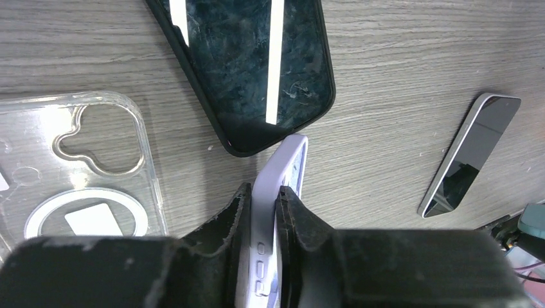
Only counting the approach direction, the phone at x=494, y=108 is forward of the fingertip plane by 122 millimetres.
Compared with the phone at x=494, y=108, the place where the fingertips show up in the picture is lower.
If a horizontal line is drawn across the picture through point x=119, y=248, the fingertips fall above it.
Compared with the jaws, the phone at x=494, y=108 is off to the right.
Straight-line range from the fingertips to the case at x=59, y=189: 102 millimetres.
